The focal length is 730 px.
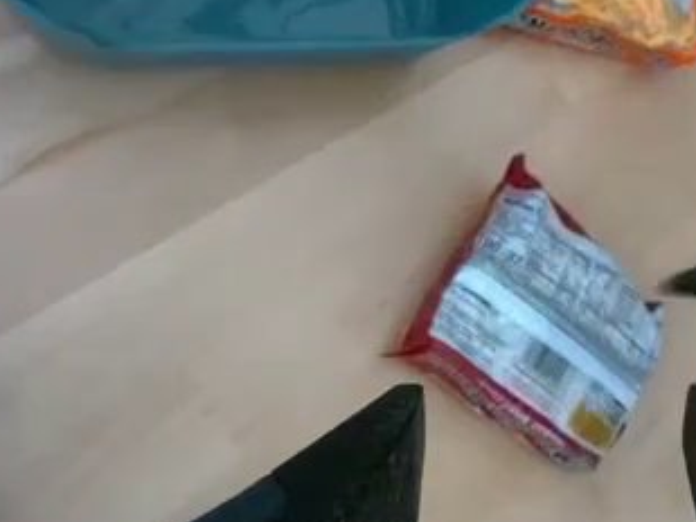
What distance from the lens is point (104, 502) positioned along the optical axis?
303 mm

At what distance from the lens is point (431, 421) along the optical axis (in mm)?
345

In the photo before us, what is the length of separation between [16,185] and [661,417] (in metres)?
0.330

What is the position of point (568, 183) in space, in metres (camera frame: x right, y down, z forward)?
(0.119, -0.042, 0.381)

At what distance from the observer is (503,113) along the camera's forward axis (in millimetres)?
374

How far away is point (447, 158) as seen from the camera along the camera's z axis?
1.186 feet

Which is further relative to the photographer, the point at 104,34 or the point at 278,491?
the point at 104,34

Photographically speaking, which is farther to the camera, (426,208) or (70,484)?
(426,208)

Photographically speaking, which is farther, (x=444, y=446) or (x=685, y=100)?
(x=685, y=100)

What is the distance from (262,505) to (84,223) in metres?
0.264

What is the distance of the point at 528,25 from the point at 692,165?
13.5 centimetres

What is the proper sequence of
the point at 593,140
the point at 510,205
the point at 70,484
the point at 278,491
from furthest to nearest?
1. the point at 593,140
2. the point at 510,205
3. the point at 70,484
4. the point at 278,491

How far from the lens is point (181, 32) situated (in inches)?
12.93

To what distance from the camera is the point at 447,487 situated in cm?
34.3

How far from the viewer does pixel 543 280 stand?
1.108 feet

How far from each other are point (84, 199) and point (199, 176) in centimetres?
4.5

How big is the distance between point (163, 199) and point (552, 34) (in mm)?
212

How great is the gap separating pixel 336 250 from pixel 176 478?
11.7 cm

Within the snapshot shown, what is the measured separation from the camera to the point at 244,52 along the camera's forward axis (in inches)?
11.51

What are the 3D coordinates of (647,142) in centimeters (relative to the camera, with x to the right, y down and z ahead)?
(17.3, -6.9, 40.0)

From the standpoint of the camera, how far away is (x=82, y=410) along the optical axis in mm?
305

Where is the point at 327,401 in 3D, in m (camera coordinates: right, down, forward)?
(-0.008, 0.063, 0.332)

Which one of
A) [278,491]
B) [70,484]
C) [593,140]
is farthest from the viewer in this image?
[593,140]
